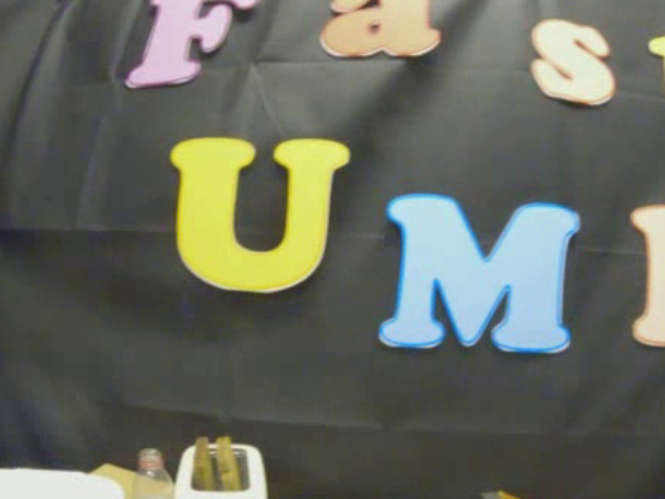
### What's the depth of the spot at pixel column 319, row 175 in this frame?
The camera is 0.936 m from the spot at pixel column 319, row 175.

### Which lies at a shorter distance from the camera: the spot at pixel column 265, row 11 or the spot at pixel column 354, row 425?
Should be the spot at pixel column 354, row 425.

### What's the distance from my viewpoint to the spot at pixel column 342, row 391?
Around 0.898 m.

